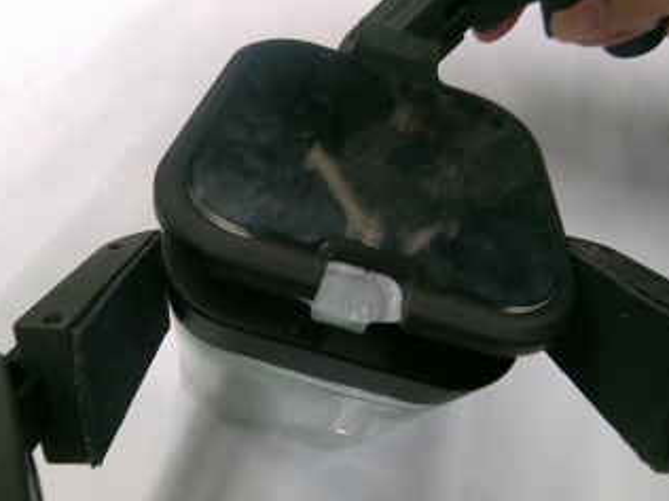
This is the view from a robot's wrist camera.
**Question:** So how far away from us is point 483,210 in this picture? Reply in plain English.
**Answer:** Looks like 83 millimeters.

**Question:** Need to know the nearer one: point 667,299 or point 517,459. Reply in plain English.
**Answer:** Point 667,299 is nearer.

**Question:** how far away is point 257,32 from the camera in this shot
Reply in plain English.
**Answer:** That's 255 millimeters.

